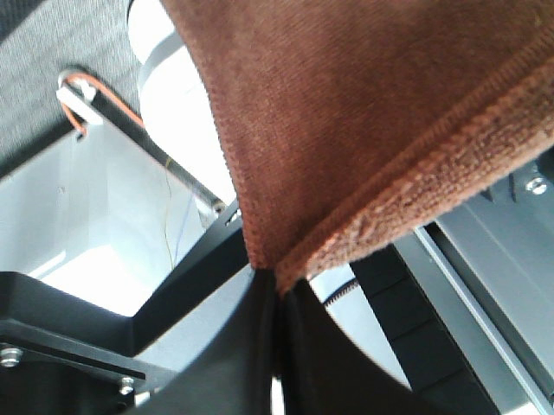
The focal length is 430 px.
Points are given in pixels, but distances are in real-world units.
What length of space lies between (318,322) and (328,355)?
0.013 metres

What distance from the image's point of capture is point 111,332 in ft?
0.787

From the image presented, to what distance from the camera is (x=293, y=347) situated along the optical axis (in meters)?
0.082

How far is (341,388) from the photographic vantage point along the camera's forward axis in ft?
0.214

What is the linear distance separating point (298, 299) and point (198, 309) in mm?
144

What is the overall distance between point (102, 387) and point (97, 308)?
4.4 centimetres

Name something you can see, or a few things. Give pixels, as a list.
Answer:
- towel [363,104]

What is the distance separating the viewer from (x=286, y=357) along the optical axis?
0.092 meters

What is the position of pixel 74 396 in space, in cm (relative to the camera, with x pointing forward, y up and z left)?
(22.6, -10.9, 10.5)

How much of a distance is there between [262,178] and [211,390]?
0.081 meters

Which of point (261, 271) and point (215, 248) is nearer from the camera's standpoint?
point (261, 271)

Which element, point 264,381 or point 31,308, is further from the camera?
point 31,308

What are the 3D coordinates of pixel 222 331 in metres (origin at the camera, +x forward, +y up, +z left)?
(0.084, -0.028, 0.010)

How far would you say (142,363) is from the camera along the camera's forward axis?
248mm

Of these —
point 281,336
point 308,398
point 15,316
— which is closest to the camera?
point 308,398

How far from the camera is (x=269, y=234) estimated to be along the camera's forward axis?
0.420 feet

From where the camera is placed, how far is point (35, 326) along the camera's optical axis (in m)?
0.203

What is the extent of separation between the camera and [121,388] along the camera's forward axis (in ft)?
0.827
